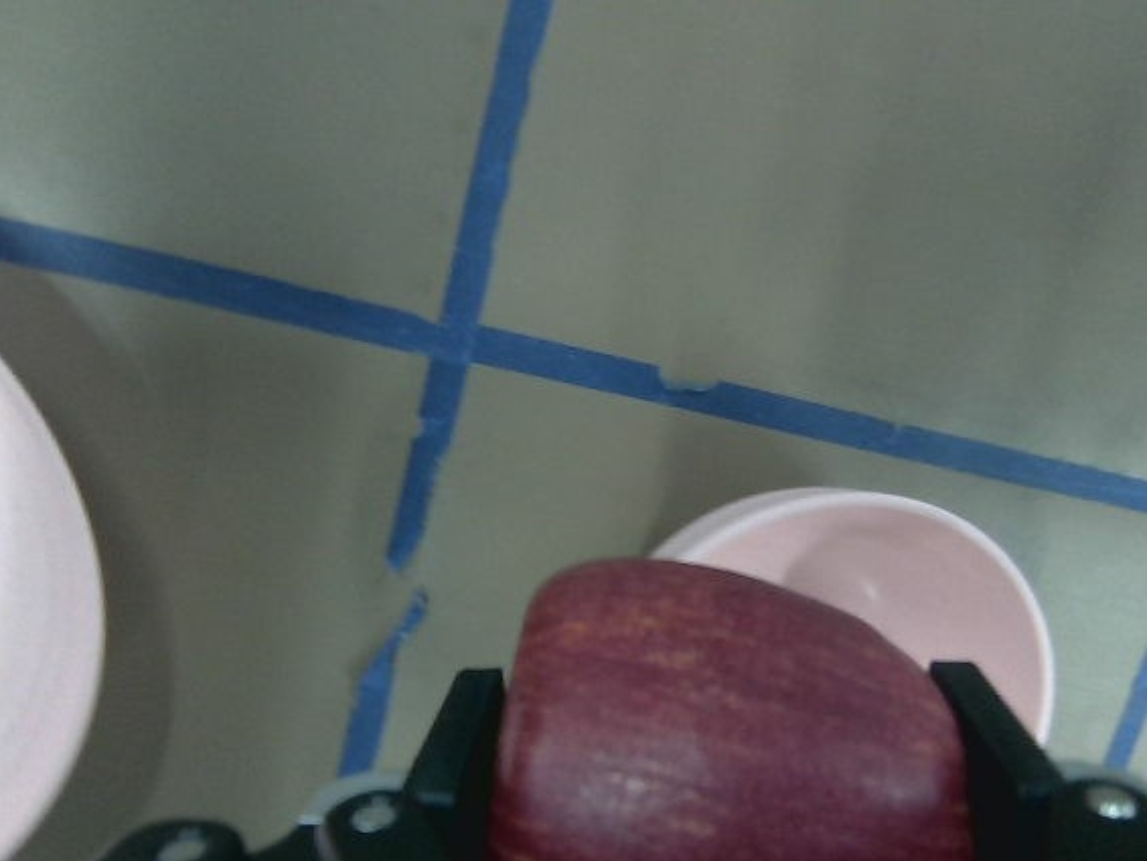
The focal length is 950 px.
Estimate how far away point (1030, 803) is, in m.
0.111
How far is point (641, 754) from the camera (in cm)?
12.2
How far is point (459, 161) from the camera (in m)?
0.231
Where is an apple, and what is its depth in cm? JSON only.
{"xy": [730, 795], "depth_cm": 12.0}
